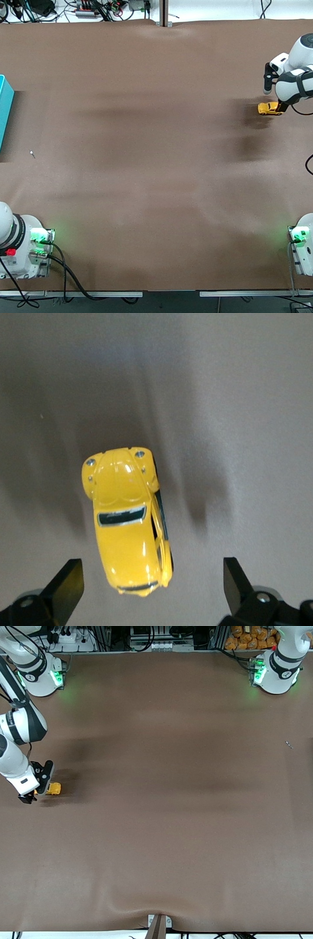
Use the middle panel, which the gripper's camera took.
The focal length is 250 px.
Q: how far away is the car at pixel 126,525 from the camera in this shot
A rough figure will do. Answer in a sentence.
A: The car at pixel 126,525 sits 138 millimetres from the camera.
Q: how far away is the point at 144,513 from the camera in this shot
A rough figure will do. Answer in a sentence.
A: The point at 144,513 sits 139 millimetres from the camera.
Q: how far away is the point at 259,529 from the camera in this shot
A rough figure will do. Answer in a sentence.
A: The point at 259,529 sits 177 millimetres from the camera.
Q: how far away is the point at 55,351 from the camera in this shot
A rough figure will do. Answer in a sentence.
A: The point at 55,351 sits 160 millimetres from the camera.
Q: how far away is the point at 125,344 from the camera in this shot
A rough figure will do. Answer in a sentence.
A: The point at 125,344 sits 157 millimetres from the camera.
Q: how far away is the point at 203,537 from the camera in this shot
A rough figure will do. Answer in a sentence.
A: The point at 203,537 sits 180 millimetres from the camera.
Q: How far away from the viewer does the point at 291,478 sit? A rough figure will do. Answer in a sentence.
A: Relative to the camera, the point at 291,478 sits at a depth of 169 millimetres.
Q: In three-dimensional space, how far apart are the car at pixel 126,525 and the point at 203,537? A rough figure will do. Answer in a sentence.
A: Between the car at pixel 126,525 and the point at 203,537, the distance is 68 millimetres.
